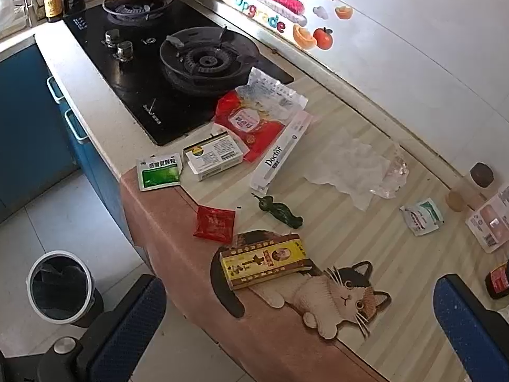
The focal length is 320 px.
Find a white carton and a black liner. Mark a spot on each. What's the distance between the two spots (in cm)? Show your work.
White carton: at (213, 154), depth ≈ 57.2 cm
Black liner: at (61, 287), depth ≈ 86.3 cm
Offset across the image ≈ 81.0 cm
Depth offset = 86.3 − 57.2 = 29.1 cm
Total distance = √(offset across the image² + depth offset²) = √(81.0² + 29.1²) = 86.1 cm
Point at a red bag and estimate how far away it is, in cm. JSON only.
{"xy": [247, 123], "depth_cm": 65.1}
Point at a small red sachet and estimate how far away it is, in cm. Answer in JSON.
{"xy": [214, 222], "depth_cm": 51.4}
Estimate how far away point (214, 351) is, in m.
1.030
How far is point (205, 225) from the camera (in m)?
0.505
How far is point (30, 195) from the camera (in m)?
1.069
